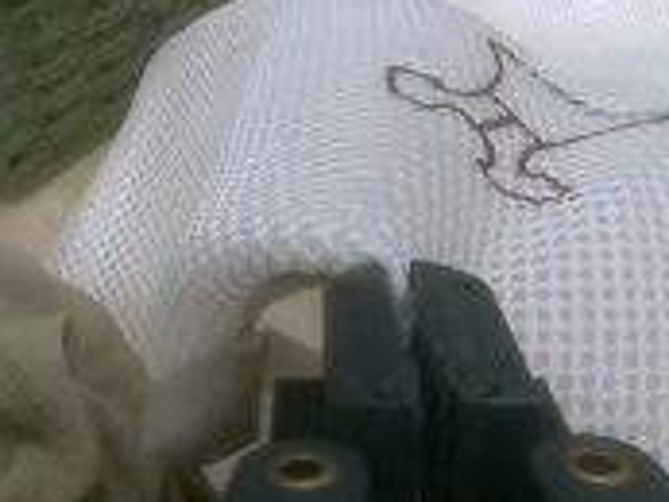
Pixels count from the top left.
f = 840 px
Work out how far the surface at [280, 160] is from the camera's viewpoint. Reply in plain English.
The camera is separated from the surface at [280, 160] by 15.7 cm.
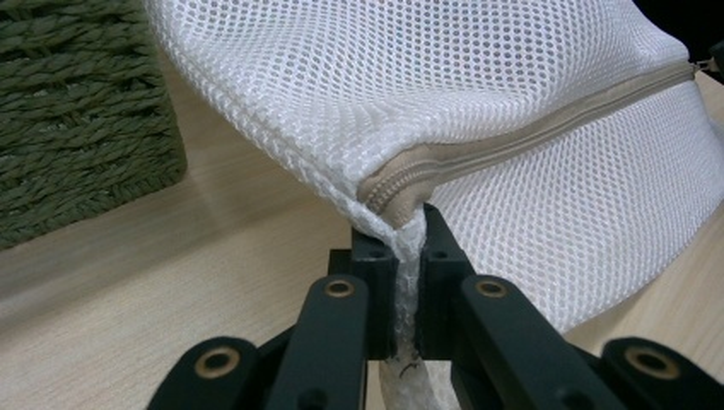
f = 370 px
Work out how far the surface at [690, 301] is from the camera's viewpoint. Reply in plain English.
The camera is separated from the surface at [690, 301] by 21.0 cm.
